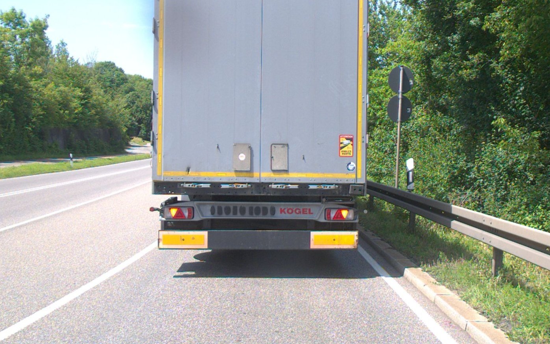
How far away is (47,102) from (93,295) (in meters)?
65.5

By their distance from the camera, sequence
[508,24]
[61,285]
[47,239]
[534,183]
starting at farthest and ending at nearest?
1. [534,183]
2. [508,24]
3. [47,239]
4. [61,285]

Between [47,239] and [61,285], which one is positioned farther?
[47,239]

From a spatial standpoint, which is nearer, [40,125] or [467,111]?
[467,111]

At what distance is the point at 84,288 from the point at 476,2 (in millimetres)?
10009

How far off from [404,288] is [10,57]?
179 ft

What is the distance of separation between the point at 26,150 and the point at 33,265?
54.7m

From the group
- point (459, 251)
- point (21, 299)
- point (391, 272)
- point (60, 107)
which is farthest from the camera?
point (60, 107)

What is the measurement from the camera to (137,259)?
29.3 feet

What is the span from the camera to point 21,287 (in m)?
7.16

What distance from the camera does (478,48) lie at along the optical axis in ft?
46.2

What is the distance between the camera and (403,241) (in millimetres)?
9830

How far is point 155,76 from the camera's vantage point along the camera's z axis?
7315 millimetres

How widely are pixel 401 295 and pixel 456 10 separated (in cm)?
877

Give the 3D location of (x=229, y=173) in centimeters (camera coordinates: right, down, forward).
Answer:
(-53, 2, 745)

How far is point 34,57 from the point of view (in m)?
66.5

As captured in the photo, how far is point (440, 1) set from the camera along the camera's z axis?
1500cm

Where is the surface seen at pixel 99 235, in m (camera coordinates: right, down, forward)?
(-3.06, 1.05, 11.19)

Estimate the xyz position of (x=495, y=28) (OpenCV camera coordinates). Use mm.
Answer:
(4086, -2528, 11583)

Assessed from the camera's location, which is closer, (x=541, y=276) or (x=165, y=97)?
(x=541, y=276)

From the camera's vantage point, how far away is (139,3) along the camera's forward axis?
730 cm

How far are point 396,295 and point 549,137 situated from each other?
319 inches

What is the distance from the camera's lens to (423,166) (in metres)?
17.9
